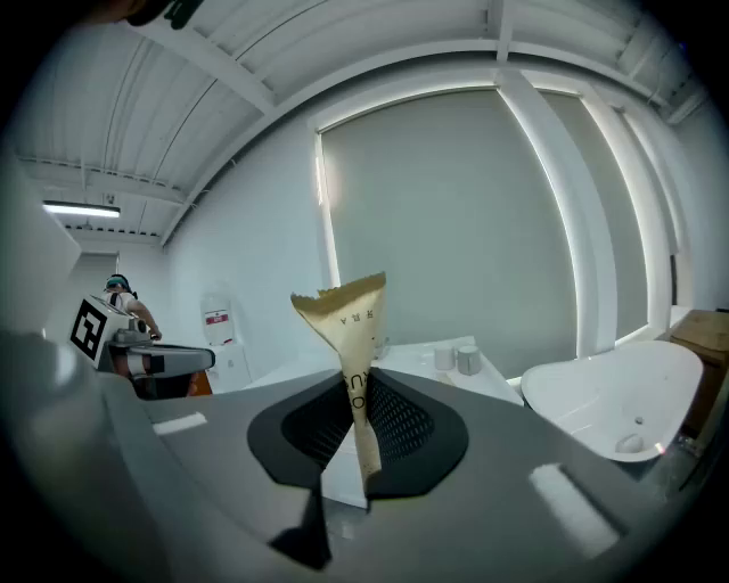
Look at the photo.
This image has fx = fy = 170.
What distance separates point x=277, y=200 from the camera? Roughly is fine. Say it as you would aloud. one hundred twelve centimetres
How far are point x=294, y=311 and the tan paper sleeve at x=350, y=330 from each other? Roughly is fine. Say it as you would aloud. one hundred seven centimetres
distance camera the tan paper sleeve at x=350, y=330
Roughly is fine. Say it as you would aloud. nine centimetres
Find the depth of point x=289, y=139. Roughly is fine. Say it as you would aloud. one hundred eleven centimetres
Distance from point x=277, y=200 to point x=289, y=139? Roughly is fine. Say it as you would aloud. sixty centimetres
